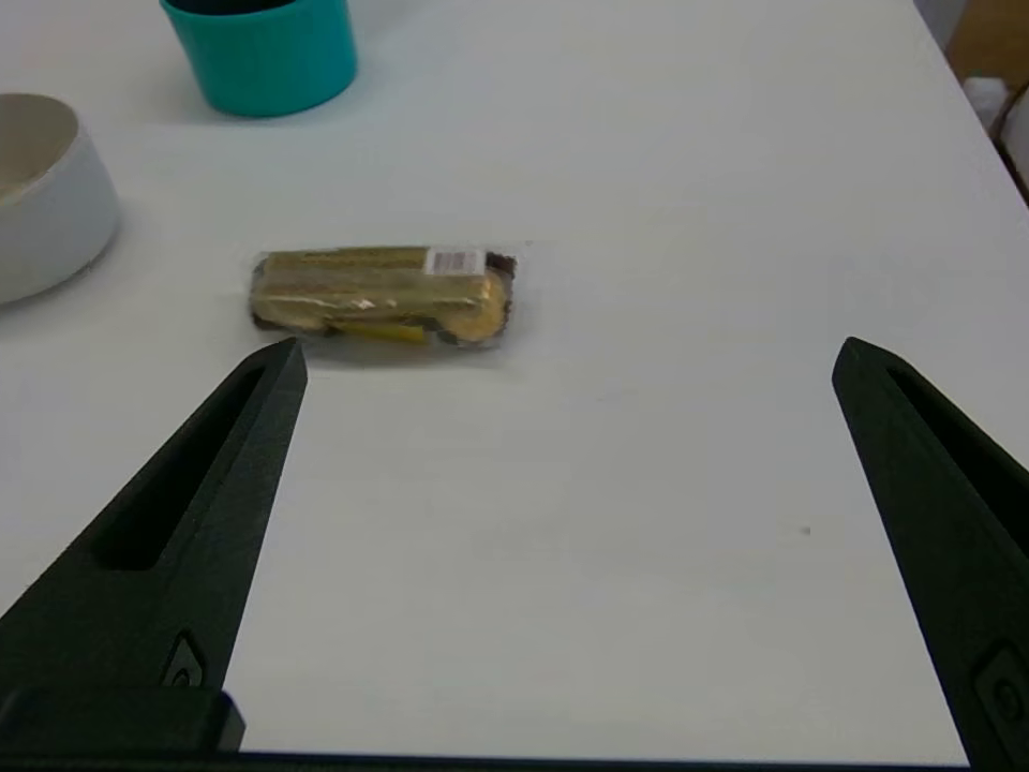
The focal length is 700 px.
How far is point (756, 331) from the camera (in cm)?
31.5
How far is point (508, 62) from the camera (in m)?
0.489
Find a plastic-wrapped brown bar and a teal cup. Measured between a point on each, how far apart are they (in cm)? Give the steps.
Plastic-wrapped brown bar: at (383, 295), depth ≈ 29.7 cm
Teal cup: at (266, 54), depth ≈ 41.2 cm
Gap in the image plane ≈ 18.4 cm
Depth gap = 41.2 - 29.7 = 11.5 cm
Total distance = √(gap in the image plane² + depth gap²) = √(18.4² + 11.5²) = 21.7 cm
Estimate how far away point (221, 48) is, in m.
0.408
